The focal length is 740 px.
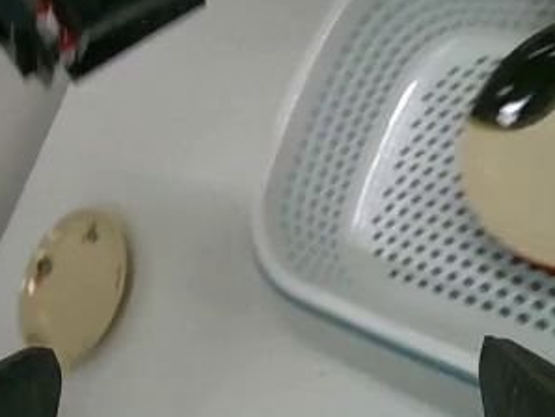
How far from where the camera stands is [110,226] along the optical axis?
68.9cm

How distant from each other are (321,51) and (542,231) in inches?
7.44

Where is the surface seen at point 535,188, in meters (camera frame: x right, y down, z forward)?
(0.143, -0.011, 0.407)

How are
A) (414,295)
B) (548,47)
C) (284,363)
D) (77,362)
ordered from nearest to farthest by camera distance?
(548,47), (414,295), (284,363), (77,362)

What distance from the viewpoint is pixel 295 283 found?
43.0cm

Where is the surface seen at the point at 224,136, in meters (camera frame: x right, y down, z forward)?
(-0.046, -0.061, 0.647)

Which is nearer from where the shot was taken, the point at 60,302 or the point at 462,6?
the point at 462,6

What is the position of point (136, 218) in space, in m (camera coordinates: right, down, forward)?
(-0.128, 0.010, 0.680)

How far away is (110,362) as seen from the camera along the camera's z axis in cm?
63.7

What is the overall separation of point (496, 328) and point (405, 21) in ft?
0.72

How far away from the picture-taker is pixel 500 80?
44.0 cm

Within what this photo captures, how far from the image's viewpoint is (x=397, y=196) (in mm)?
513

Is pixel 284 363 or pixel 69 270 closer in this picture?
pixel 284 363

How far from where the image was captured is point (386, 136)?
53.4 cm

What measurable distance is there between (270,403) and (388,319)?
0.17 metres

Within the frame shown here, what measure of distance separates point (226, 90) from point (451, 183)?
255mm

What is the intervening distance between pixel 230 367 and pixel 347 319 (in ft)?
0.60

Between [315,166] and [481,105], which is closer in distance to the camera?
[481,105]

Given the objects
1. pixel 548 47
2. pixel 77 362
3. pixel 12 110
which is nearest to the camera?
pixel 548 47

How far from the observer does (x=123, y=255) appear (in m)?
0.66

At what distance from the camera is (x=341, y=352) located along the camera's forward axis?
499 mm

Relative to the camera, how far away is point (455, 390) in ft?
1.45

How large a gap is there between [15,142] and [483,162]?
59.7cm
